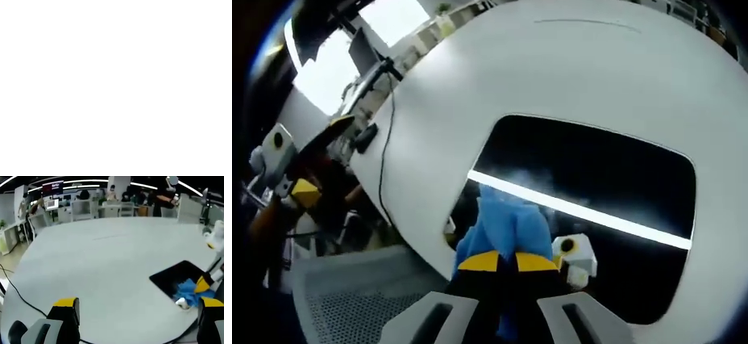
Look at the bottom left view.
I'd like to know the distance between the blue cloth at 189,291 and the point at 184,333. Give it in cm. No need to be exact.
roughly 12 cm
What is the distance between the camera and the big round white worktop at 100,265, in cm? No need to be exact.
roughly 39 cm
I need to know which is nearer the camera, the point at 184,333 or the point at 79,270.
the point at 184,333
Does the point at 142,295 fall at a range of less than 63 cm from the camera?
yes
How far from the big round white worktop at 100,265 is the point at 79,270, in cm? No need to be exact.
roughly 8 cm
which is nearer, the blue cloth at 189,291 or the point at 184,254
the blue cloth at 189,291
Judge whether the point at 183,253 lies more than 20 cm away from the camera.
yes
